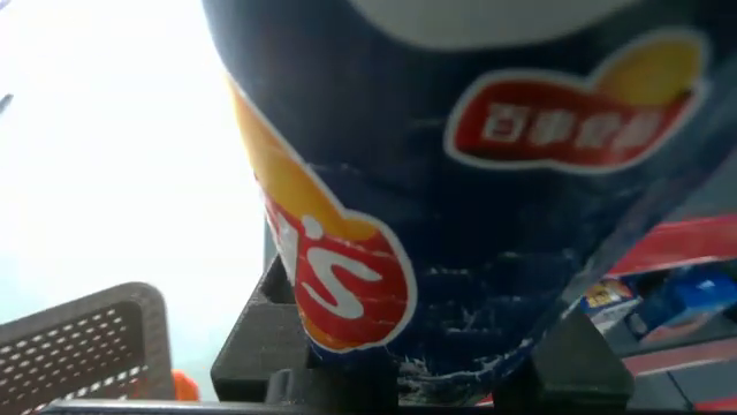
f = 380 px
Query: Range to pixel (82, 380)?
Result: 32.7 centimeters
